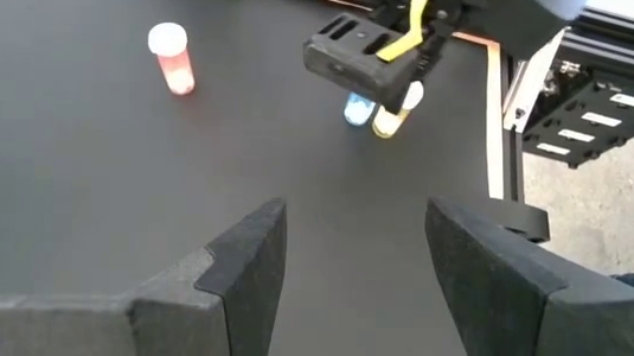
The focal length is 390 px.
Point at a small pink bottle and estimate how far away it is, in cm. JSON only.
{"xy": [167, 36], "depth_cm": 28.2}
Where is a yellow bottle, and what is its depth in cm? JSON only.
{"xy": [383, 124], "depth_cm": 33.0}
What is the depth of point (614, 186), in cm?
132.7
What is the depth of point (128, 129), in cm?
31.3
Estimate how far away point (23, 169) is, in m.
0.289
